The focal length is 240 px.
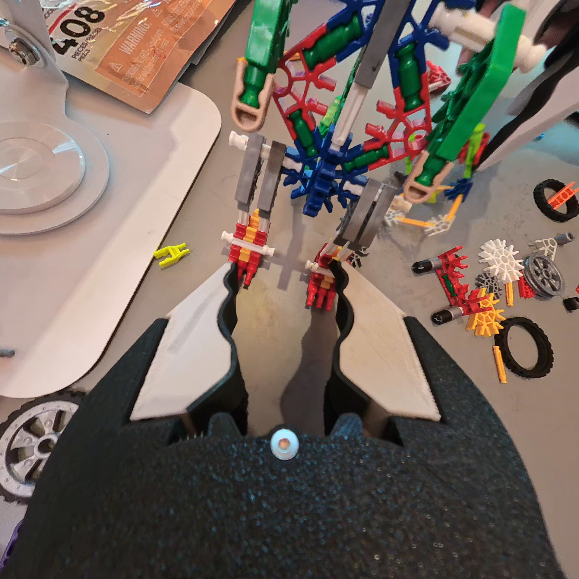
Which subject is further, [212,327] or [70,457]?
[212,327]

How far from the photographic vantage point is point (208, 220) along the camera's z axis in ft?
0.542

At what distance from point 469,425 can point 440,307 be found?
0.472 ft

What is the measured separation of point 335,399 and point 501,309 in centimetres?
18.4

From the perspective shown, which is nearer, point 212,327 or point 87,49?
point 212,327

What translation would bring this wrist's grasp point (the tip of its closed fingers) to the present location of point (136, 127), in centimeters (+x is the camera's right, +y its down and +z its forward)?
(-10.7, -9.7, 1.7)

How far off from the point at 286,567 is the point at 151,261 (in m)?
0.154

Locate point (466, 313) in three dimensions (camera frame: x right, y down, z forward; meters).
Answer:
(0.128, 0.017, 0.175)

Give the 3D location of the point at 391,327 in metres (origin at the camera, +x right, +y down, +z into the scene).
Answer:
(0.037, 0.014, 0.087)

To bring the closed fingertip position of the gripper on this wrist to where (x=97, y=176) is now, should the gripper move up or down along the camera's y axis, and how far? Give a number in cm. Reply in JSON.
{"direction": "up", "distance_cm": 5.4}

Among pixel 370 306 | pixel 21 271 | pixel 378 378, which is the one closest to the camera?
pixel 378 378

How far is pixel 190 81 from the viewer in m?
0.194

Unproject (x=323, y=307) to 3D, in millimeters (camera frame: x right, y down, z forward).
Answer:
(23, 12, 164)

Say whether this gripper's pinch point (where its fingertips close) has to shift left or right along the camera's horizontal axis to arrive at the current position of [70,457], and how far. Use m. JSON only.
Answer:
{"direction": "left", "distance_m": 0.048}

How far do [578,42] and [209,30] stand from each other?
0.806 ft

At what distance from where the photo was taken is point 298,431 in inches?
5.44

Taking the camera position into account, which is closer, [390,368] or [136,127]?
[390,368]

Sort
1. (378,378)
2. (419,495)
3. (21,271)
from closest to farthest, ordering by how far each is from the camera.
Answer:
(419,495) < (378,378) < (21,271)

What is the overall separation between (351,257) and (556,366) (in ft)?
0.596

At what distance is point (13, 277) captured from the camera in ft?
0.427

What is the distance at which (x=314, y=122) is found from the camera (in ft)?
0.302

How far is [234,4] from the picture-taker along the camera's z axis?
0.213 m

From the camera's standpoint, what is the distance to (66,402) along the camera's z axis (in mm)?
118

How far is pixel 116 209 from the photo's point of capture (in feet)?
0.496

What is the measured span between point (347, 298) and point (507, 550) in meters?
0.074

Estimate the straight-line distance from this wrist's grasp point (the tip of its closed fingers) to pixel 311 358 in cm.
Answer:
6.1

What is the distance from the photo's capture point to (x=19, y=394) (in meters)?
0.117
